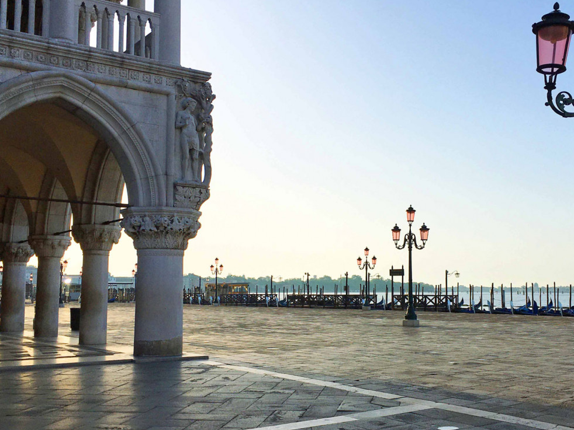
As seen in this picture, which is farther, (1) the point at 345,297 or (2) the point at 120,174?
(1) the point at 345,297

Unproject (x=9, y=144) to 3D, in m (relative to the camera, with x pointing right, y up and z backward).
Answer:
(-6.21, 1.57, -15.18)

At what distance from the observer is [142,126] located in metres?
11.5

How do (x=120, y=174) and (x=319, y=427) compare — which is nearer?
(x=319, y=427)

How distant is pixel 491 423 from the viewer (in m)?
6.20

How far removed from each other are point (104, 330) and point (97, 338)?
0.25 m

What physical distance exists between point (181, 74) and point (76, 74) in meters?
1.85

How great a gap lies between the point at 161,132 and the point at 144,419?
20.8ft

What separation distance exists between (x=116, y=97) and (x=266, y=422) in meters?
6.96

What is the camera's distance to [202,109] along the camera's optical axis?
39.2 ft

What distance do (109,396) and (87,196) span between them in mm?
7388

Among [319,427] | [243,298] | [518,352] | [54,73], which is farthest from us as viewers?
[243,298]

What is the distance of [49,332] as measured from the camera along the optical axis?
51.9ft

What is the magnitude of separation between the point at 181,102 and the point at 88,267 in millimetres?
4683

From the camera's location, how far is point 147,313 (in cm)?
1143

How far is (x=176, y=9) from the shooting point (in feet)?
40.2

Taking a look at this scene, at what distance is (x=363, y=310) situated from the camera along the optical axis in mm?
39642

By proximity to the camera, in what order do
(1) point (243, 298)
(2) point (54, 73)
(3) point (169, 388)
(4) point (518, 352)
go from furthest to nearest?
(1) point (243, 298) > (4) point (518, 352) > (2) point (54, 73) > (3) point (169, 388)

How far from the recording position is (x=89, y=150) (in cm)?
1410

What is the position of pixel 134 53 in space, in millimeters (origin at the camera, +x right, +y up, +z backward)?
(-2690, 2850, -11826)

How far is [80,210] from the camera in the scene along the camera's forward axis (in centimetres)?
1444

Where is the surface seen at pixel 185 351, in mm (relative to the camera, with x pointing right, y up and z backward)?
(-2015, -2735, -13130)
